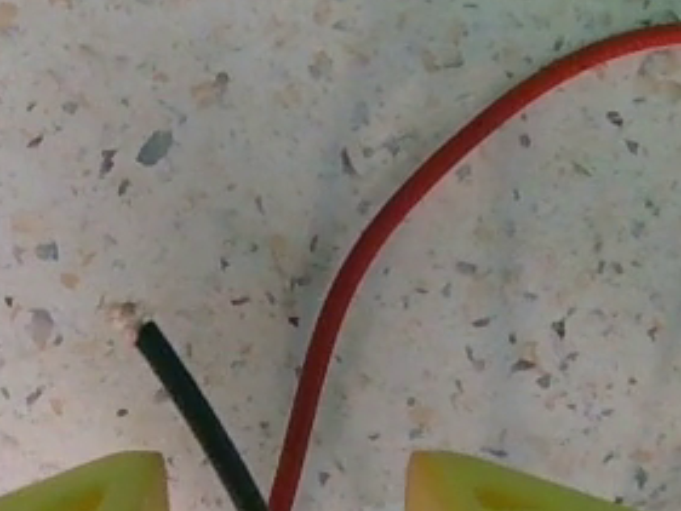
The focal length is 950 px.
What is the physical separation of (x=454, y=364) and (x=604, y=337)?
0.076ft

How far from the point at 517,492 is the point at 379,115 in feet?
0.20

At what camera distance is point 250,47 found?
0.415 ft

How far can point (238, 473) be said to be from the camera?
0.430 ft

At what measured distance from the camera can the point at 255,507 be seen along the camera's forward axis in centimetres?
13.2

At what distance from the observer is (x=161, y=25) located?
12.3 cm

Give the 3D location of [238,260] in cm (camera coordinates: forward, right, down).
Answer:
(13.1, -1.4, 0.0)

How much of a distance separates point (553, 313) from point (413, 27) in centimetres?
4.6

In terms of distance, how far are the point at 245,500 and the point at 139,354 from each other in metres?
0.02

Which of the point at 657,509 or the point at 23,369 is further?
the point at 657,509

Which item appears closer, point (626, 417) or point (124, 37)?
point (124, 37)

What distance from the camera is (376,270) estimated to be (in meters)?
0.14

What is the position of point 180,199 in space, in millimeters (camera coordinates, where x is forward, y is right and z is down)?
(128, -22, -8)

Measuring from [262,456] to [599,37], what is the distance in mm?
76

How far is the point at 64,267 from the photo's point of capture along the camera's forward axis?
12.6 centimetres

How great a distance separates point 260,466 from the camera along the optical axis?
13.6 centimetres

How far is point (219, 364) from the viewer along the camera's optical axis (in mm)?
132

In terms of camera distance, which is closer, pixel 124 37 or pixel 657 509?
pixel 124 37

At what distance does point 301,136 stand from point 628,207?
0.05 meters

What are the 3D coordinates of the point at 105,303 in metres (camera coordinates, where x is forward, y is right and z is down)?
(0.128, -0.032, 0.006)

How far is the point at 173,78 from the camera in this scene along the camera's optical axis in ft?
0.41
